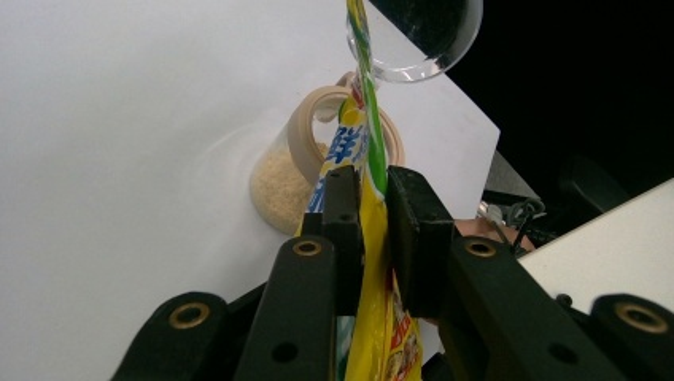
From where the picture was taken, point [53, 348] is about 18.2 centimeters away.
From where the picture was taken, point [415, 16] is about 21.4 centimeters away.
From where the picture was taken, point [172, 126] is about 26.1 centimeters away.
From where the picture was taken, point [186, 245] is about 23.5 centimeters away.
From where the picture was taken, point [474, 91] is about 124.1 centimeters away.
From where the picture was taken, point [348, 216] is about 8.4 centimeters away.
